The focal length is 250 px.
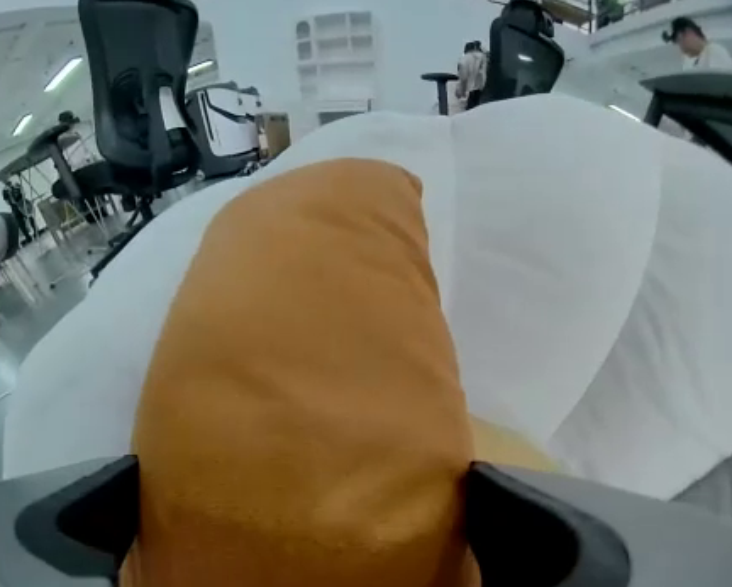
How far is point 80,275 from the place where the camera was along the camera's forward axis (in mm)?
803

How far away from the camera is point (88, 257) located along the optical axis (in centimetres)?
95.5

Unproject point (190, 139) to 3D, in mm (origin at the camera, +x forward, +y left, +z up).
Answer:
(766, 609, 612)

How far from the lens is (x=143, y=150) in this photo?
0.597 meters

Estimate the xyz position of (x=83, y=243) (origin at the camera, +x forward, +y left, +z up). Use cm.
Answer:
(114.1, 193.6, 47.2)

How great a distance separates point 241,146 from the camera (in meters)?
2.610

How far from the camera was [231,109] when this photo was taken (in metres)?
2.359

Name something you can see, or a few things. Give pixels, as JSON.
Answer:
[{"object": "pillow", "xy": [305, 394]}]

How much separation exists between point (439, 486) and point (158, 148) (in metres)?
1.061

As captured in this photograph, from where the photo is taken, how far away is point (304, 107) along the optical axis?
9.059ft

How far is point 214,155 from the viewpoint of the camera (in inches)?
96.28

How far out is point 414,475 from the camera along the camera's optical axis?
0.337ft
